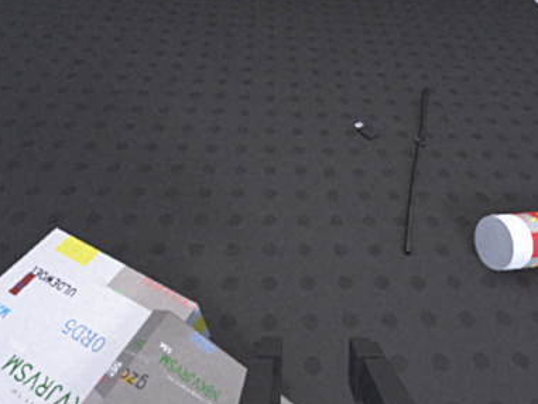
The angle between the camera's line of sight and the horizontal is 52 degrees.
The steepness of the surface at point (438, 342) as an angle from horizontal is 0 degrees.
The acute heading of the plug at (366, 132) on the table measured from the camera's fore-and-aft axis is 36 degrees.
